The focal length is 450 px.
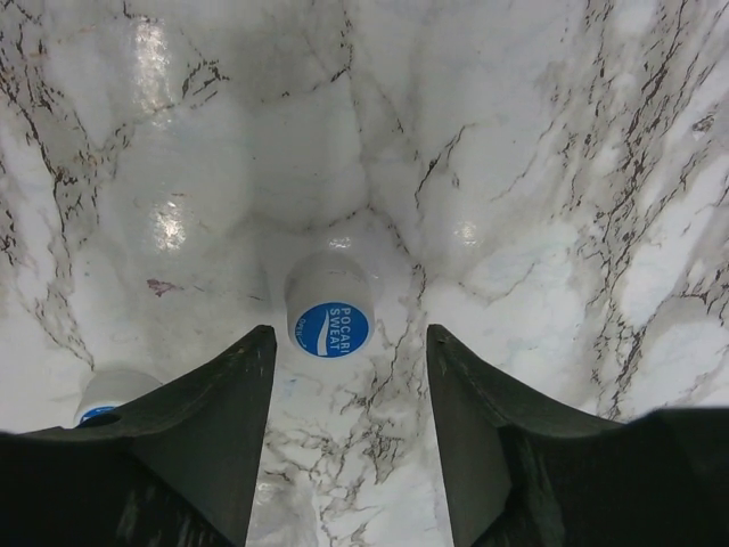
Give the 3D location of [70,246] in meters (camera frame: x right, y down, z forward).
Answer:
(-0.092, -0.009, 0.137)

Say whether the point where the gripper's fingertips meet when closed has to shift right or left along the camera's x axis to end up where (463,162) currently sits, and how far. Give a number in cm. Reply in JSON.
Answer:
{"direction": "right", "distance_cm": 3.5}

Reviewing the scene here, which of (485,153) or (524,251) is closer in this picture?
(485,153)

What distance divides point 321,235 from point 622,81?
0.331 feet

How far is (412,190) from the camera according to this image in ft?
0.463

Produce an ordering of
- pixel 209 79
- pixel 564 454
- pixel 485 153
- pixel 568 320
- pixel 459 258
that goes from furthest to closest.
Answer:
1. pixel 568 320
2. pixel 459 258
3. pixel 485 153
4. pixel 209 79
5. pixel 564 454

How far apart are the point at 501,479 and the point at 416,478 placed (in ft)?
0.615

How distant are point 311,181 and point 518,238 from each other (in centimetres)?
7.5

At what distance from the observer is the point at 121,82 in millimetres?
113

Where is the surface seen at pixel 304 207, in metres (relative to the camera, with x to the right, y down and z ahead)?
(-0.020, -0.021, 0.140)

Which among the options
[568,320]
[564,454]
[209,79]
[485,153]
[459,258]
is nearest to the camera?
[564,454]

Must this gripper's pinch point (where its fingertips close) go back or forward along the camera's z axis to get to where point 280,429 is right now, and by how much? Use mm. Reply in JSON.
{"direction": "forward", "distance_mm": 49}

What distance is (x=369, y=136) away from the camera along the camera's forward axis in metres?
0.129

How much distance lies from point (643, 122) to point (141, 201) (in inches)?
6.09

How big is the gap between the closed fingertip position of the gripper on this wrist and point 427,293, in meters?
0.035

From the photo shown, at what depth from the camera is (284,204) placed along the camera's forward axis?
0.138 metres

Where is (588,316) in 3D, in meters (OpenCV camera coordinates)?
(0.091, 0.017, 0.182)

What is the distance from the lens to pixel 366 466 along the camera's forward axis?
0.223m

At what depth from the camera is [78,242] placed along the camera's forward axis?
0.137 meters

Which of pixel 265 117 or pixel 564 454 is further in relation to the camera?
pixel 265 117

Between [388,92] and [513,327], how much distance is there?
0.106 meters

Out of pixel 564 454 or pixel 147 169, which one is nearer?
pixel 564 454

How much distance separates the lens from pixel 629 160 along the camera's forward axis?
0.473 feet

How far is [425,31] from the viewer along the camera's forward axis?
116mm

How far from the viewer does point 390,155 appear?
13.3 centimetres

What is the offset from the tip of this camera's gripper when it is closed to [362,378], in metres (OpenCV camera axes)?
(0.004, 0.023, 0.038)

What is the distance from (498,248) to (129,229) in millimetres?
121
